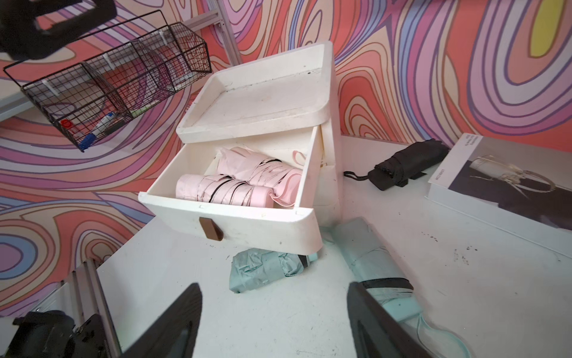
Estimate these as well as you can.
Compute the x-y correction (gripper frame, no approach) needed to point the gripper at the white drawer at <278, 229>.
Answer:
right 0.1 centimetres, down 5.8 centimetres
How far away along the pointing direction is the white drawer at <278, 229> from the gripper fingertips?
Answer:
11.3 centimetres
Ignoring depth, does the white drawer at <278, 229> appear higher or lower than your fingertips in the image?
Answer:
higher
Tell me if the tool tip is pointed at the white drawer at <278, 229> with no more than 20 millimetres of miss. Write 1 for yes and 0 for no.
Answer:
0
